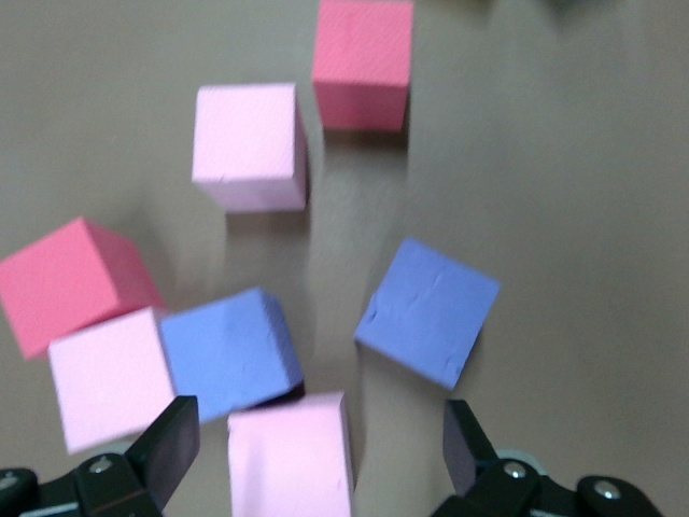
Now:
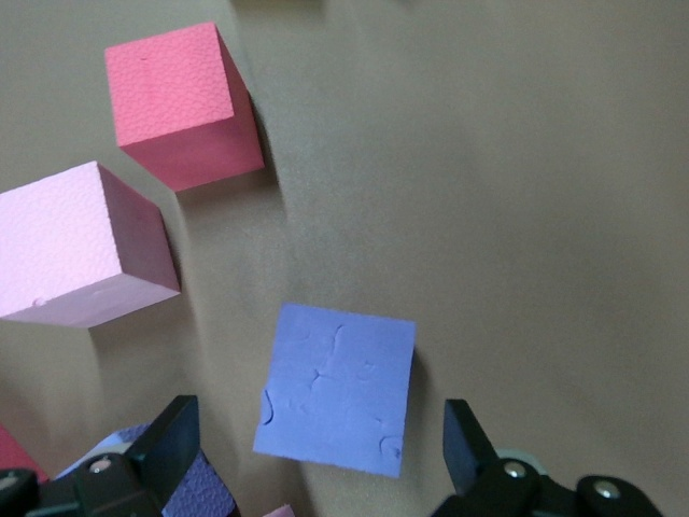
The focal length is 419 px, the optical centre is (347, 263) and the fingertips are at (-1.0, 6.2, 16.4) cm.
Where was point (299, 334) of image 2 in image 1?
[413, 263]
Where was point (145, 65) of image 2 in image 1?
[348, 22]
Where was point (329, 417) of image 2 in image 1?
[416, 330]
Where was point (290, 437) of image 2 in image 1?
[383, 335]
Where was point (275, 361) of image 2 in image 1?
[388, 277]
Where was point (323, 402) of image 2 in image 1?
[415, 318]
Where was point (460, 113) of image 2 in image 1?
[573, 139]
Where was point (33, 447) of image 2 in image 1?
[162, 287]
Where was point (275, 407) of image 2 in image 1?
[378, 310]
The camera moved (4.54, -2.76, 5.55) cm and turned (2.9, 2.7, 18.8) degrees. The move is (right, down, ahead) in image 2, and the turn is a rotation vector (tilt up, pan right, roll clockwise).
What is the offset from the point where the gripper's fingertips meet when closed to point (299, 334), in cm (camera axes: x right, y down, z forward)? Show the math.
In image 1: (413, 263)
Lens distortion: small
Without the rotation = (413, 263) rotated by (-2.9, -2.7, -18.8) degrees = (393, 266)
Parallax in x = 393 − 299 = 94 px
Pixels from centre = 393 − 347 = 46 px
Depth = (focal length × move right − pixels from centre × move ahead) ÷ parallax = (419 × 4.54 − 46 × 5.55) ÷ 94 = (1902.26 − 255.3) ÷ 94 = 1646.96 ÷ 94 = 17.5 cm
Right of the camera = (x − centre x) × depth ÷ focal length = (299 − 347) × 17.5 ÷ 419 = -2.0 cm
Down from the camera = (y − centre y) × depth ÷ focal length = (334 − 263) × 17.5 ÷ 419 = 3.0 cm
Offset = (right, down, depth) − fingertips = (-2.0, 3.0, 17.5) − (-1.0, 6.2, 16.4) = (-1.0, -3.2, 1.1) cm
Is that point where the fingertips would close? no
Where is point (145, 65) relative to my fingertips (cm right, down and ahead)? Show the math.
In image 1: (348, 22)
Lens distortion: small
Without the rotation = (348, 22) rotated by (-2.9, -2.7, -18.8) degrees = (256, 63)
Parallax in x = 256 − 145 = 111 px
Pixels from centre = 256 − 347 = -91 px
Depth = (focal length × move right − pixels from centre × move ahead) ÷ parallax = (419 × 4.54 − (-91) × 5.55) ÷ 111 = (1902.26 − (-505.05)) ÷ 111 = 2407.31 ÷ 111 = 21.7 cm
Right of the camera ≈ -10.5 cm
Down from the camera ≈ -10.4 cm
Offset = (right, down, depth) − fingertips = (-10.5, -10.4, 21.7) − (-1.0, 6.2, 16.4) = (-9.5, -16.6, 5.3) cm
Is that point where the fingertips would close? no
